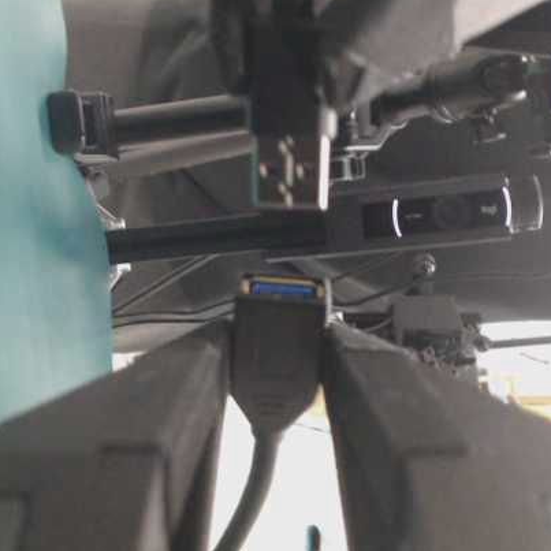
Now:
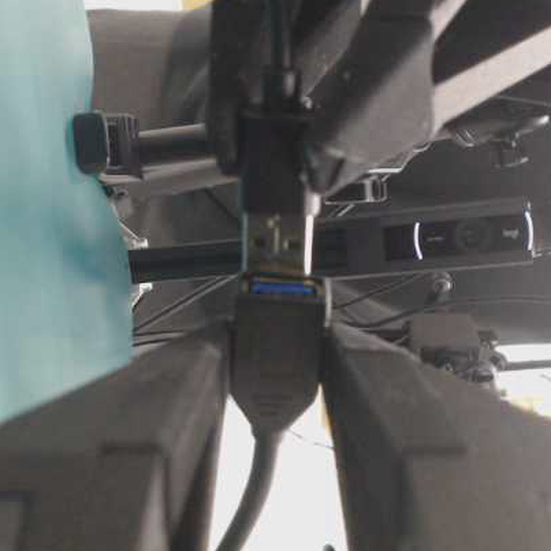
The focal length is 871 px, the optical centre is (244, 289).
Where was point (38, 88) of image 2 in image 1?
[10, 66]
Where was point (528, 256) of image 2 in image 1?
[506, 232]
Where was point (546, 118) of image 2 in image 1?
[523, 93]
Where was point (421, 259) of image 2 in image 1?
[400, 236]
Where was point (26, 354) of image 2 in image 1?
[2, 340]
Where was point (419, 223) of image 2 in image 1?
[397, 201]
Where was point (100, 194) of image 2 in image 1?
[76, 174]
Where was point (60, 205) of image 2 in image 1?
[35, 187]
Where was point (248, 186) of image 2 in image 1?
moved
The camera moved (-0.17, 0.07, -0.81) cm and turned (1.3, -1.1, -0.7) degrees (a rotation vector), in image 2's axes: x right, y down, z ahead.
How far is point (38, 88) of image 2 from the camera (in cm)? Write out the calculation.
Same point in image 1: (10, 66)
Lens distortion: small
With the camera's turn undone = (10, 66) rotated by (-1.3, 1.1, 0.7) degrees = (32, 85)
Shift in x = 32 - 38 = -6 px, too small to triangulate
Depth by eye ≈ 47.4 cm
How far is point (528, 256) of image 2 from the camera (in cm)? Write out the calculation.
Same point in image 1: (506, 232)
Lens distortion: small
With the camera's turn undone = (506, 232) rotated by (-1.3, 1.1, 0.7) degrees = (525, 255)
Shift in x = 525 - 528 = -3 px, too small to triangulate
Depth by eye ≈ 47.2 cm
